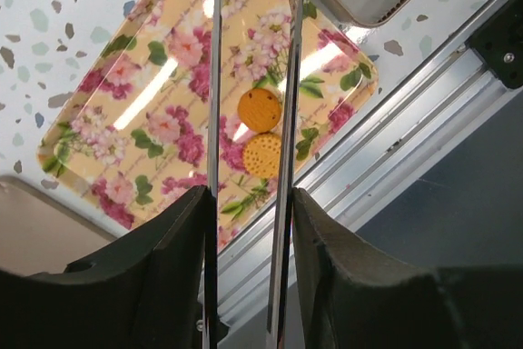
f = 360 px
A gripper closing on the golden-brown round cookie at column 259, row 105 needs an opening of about 1.7 in.
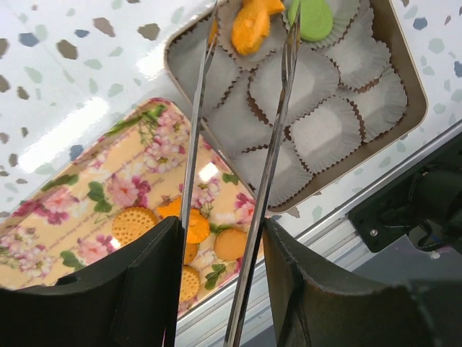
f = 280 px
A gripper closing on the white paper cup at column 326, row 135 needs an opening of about 2.7 in.
